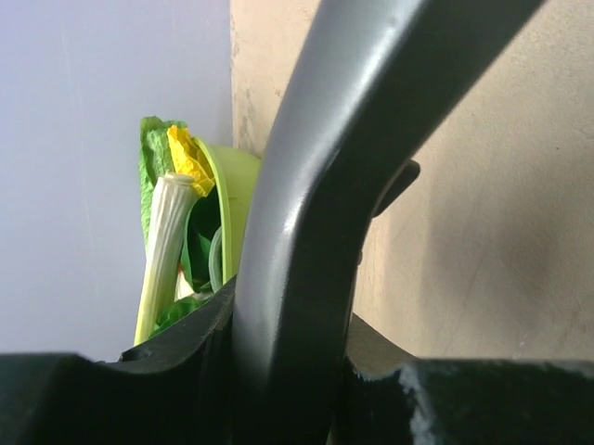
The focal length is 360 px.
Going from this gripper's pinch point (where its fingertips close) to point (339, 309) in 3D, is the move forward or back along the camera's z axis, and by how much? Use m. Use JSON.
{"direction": "back", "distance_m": 0.079}

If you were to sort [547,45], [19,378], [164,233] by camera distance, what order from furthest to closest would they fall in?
[164,233] → [547,45] → [19,378]

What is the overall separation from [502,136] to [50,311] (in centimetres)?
64.9

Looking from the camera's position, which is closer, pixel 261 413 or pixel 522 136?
pixel 261 413

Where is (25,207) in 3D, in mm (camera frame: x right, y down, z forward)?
(-398, -26, 513)

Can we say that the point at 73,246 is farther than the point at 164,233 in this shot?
Yes

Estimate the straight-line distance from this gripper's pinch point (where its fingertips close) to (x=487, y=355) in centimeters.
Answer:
10.3

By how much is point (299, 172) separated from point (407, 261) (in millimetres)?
171

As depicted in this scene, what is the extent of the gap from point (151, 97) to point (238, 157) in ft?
0.816

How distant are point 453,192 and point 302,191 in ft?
0.460

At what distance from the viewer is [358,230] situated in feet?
0.213

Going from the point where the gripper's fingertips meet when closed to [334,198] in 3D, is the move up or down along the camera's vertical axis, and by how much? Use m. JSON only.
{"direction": "up", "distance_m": 0.029}

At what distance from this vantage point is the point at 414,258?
0.211 m

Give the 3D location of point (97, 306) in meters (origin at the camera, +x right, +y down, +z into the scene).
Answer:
(-0.334, 0.132, 0.583)

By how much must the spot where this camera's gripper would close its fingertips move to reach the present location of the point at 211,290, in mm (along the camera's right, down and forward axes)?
(-95, 49, 258)

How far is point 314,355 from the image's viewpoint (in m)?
0.071

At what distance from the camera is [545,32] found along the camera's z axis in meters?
0.132

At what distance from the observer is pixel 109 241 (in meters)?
0.569

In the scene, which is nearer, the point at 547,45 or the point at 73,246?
the point at 547,45

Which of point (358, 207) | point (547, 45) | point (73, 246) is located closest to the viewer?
point (358, 207)

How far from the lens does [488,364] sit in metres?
0.033

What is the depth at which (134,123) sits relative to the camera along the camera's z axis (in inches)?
21.63

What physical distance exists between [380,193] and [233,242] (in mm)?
277

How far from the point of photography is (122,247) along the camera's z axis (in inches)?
22.84

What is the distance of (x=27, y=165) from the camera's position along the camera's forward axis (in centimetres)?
50.3

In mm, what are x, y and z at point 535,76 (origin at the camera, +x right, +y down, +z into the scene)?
(89, -57, 136)

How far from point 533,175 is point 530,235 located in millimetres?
24
